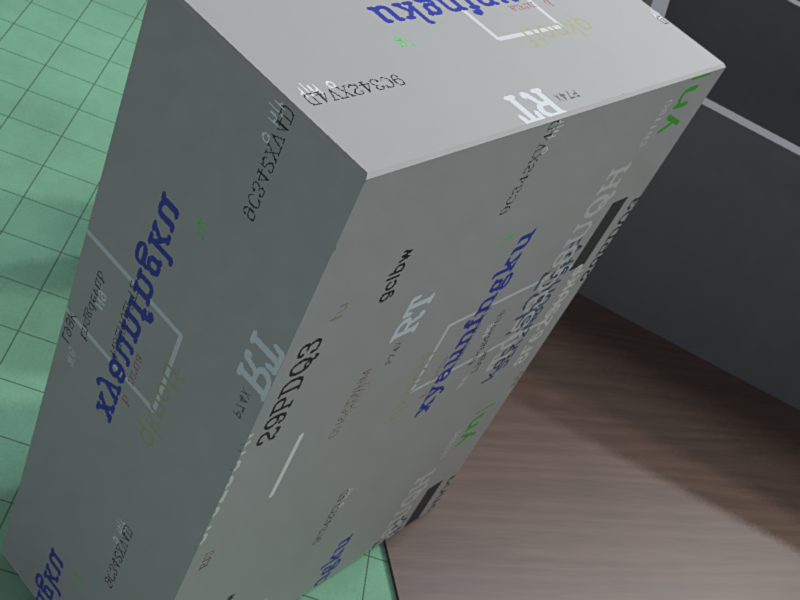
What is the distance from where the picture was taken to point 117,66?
0.567m

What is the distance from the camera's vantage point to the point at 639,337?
56.6 cm

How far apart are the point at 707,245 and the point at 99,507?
0.338 metres

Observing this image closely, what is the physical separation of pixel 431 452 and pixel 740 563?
0.593 feet

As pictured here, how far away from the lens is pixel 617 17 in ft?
0.982

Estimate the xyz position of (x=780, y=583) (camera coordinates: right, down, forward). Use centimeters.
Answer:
(16.1, 12.0, 47.6)

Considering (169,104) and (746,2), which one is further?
(746,2)

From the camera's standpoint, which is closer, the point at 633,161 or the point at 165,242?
the point at 165,242

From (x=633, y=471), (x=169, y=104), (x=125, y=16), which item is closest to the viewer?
(x=169, y=104)

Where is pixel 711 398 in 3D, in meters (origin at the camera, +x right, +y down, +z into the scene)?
(0.153, 0.048, 0.552)

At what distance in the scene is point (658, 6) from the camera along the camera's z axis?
0.566 m

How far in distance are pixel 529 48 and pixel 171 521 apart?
5.71 inches

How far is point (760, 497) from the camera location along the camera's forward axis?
0.512m

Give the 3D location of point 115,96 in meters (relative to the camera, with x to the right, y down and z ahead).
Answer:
(-0.139, -0.099, 0.549)

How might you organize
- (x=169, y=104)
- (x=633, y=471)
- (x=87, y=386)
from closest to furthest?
1. (x=169, y=104)
2. (x=87, y=386)
3. (x=633, y=471)

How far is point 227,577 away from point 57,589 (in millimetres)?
60

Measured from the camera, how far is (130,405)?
0.277 metres

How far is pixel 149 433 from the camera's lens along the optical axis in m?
0.275

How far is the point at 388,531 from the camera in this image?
0.407m

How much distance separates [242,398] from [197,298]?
0.024 meters

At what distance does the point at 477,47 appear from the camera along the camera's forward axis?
25.5 centimetres

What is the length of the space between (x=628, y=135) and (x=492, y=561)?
0.199 m

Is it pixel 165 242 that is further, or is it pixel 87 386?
pixel 87 386
